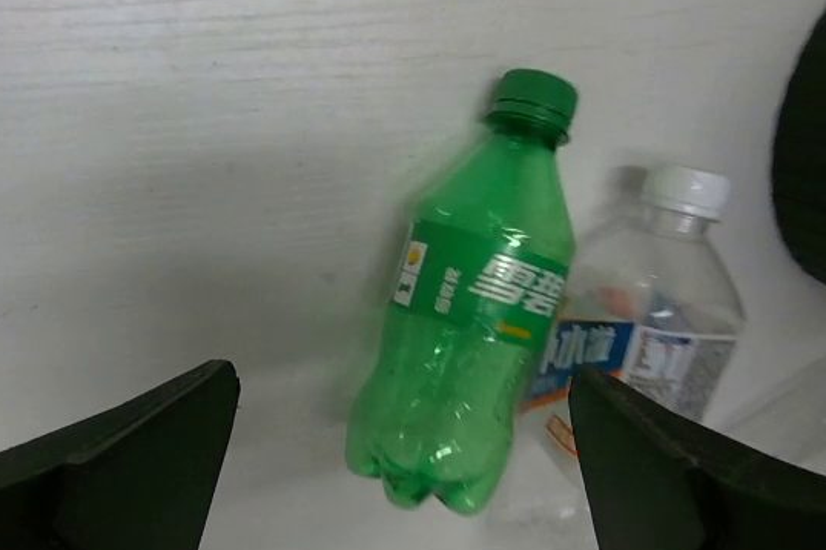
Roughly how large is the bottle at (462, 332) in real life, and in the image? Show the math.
Physical size ≈ 16.5 cm
Endpoints: (408, 507), (544, 73)
Apparent size = √((544 − 408)² + (507 − 73)²) = 455 px
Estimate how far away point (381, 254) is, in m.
0.240
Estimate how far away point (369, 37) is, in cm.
20.9
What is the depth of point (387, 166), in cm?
22.7
